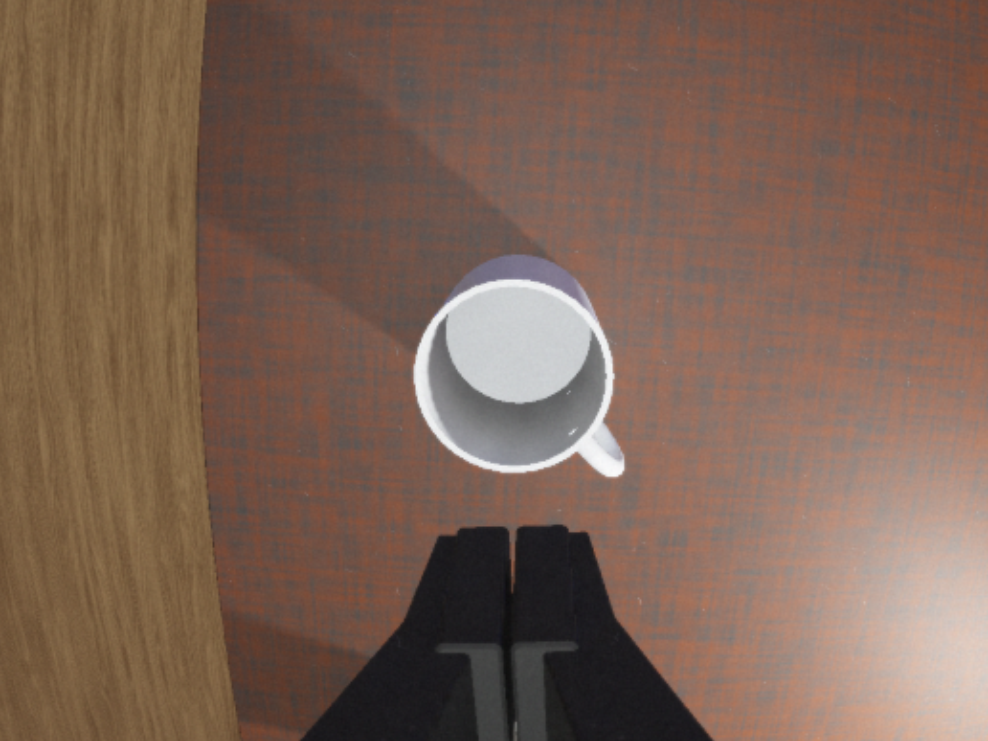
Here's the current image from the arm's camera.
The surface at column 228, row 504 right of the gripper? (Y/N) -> N
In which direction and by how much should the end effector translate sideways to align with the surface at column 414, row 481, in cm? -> The left/right gap between the gripper fingers and the surface at column 414, row 481 measures 7.2cm to the left.
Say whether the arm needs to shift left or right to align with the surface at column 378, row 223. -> Relative to my fingers, the surface at column 378, row 223 is on my left.
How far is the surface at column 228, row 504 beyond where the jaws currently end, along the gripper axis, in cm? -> The axial distance from the jaws to the surface at column 228, row 504 is 34.1cm.
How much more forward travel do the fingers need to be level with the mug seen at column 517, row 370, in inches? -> The fingertips would draw level with the mug seen at column 517, row 370 after a forward move of 13.4in.
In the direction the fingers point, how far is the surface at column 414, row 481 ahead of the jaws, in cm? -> Depth-wise, along the approach, the surface at column 414, row 481 lies in front of the fingers by 34.2cm.
